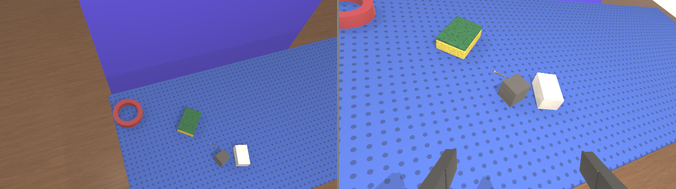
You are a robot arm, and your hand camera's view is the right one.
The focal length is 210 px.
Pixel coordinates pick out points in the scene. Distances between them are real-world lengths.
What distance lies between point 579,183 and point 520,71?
23.9 cm

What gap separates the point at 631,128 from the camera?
0.424 m

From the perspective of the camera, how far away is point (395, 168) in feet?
0.855

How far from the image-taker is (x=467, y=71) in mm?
397

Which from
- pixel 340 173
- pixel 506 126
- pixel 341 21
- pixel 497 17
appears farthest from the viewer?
pixel 497 17

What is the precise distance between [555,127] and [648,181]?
1433 mm

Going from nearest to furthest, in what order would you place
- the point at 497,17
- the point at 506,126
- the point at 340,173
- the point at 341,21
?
the point at 340,173
the point at 506,126
the point at 341,21
the point at 497,17

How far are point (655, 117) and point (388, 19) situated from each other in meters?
0.621

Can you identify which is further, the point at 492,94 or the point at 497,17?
the point at 497,17

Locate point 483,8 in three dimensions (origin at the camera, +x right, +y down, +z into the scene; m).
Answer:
(-0.063, -0.235, 0.556)

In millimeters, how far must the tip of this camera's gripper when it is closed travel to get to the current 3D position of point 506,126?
194

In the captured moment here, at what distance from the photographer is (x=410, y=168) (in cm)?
26.6

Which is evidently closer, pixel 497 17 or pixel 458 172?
pixel 458 172

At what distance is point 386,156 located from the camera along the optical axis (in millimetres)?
266

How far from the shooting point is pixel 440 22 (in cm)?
46.7

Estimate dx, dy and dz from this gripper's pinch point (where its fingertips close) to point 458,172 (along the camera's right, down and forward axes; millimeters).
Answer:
(-75, 58, 128)

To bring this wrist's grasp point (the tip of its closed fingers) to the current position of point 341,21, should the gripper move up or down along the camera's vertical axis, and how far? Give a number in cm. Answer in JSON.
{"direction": "up", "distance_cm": 17.9}

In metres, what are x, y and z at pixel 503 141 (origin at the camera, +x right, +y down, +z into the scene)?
(-0.006, 0.075, 0.325)

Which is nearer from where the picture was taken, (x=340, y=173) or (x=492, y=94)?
(x=340, y=173)

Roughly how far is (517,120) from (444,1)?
0.372 m

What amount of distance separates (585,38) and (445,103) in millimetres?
462

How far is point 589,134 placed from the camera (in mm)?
382

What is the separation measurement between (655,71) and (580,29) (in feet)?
0.816

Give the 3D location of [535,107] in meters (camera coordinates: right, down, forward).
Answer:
(0.052, 0.024, 0.387)

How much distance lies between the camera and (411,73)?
0.358 meters

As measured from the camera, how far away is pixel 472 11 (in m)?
0.530
